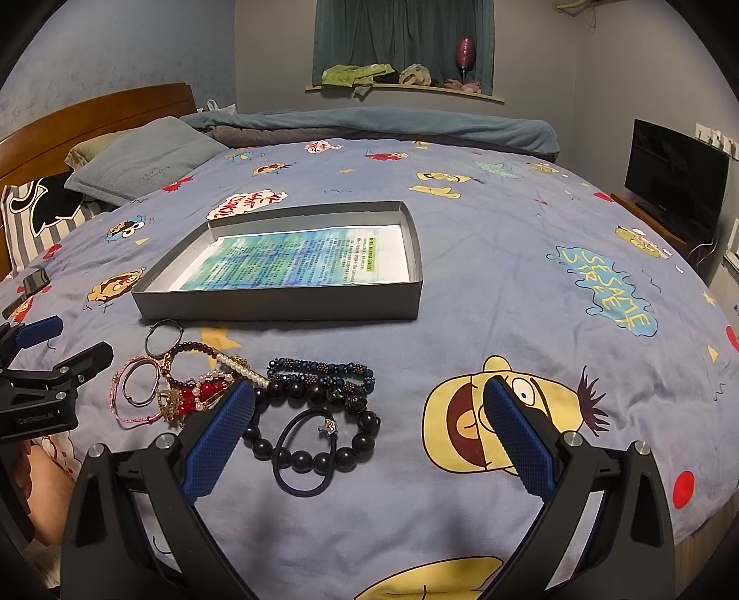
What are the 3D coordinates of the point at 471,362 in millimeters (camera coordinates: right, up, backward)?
(76, -43, -192)

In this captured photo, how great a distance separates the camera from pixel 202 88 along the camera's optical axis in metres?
1.365

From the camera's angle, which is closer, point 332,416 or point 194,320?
point 332,416

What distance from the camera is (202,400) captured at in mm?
184

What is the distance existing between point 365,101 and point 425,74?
61.6 centimetres

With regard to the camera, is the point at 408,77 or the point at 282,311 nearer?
the point at 282,311

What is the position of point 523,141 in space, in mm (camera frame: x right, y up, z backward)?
(688, 707, -950)

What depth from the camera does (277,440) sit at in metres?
0.174

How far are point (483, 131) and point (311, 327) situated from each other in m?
1.208

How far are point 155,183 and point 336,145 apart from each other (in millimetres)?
666

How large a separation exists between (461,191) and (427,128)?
2.473ft

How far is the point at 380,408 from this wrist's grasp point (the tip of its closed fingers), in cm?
6.2

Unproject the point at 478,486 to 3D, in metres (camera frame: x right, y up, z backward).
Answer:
(0.071, -0.116, -0.142)

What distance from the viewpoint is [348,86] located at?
173.2 cm

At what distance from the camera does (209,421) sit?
0.076m

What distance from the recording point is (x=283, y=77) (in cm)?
174.3

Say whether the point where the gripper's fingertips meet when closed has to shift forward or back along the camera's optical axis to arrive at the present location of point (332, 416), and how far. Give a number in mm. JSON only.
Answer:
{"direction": "forward", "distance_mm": 53}

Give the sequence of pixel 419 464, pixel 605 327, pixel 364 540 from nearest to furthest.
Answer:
pixel 364 540
pixel 419 464
pixel 605 327

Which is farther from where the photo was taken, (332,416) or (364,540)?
(332,416)

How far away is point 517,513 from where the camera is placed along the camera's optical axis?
0.122 metres

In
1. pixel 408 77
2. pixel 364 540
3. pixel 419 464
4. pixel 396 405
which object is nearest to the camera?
pixel 364 540

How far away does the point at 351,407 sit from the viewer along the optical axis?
175 millimetres

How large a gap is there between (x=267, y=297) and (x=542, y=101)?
8.652 ft

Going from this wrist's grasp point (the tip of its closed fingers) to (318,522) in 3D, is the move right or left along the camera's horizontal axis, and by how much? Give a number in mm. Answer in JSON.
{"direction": "left", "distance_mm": 30}

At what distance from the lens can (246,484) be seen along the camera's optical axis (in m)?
0.150

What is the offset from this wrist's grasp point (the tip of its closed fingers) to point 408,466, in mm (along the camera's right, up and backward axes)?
(26, -67, -29)

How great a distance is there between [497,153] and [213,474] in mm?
1203
